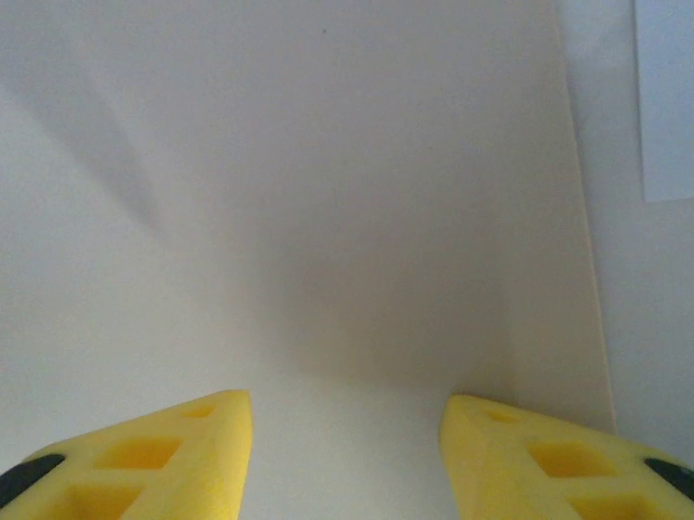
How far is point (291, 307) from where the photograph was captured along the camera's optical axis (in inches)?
3.82

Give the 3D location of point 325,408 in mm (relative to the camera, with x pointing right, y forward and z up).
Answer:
(-5, 101, -35)

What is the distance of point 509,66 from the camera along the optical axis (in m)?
0.069

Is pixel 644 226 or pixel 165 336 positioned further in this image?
pixel 165 336

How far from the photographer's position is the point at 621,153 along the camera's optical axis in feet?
0.217

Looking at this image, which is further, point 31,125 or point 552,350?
point 31,125

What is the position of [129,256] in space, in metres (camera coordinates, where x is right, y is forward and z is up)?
(-0.057, 0.112, 0.001)

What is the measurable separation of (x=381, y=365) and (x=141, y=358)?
73 millimetres

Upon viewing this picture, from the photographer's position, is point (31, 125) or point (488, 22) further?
point (31, 125)

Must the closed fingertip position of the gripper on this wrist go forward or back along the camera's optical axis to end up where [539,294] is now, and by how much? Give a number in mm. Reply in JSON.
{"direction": "back", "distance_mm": 18}

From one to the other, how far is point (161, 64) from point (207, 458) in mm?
82

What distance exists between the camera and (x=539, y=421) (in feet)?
0.249

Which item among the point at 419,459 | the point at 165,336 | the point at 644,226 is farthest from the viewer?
the point at 165,336

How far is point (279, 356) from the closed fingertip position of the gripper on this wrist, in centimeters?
2.2

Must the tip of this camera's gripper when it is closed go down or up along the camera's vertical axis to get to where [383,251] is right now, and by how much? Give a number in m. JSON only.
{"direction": "up", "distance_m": 0.035}

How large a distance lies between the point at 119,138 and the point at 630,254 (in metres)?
0.111

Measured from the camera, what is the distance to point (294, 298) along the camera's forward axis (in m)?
0.096

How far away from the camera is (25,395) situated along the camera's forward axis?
14.8 centimetres

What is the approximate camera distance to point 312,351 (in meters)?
0.098

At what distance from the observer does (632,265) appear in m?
0.069

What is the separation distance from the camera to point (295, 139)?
0.086 m

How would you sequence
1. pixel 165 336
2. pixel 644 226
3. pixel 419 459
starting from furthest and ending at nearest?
pixel 165 336 → pixel 419 459 → pixel 644 226

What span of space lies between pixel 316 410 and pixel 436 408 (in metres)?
0.029

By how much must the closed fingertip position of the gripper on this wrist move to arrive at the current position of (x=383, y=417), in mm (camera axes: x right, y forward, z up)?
(7, 2, -2)

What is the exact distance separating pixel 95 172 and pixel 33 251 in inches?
1.58

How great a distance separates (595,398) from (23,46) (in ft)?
0.503

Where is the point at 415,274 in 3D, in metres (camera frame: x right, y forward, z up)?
(0.014, 0.084, -0.003)
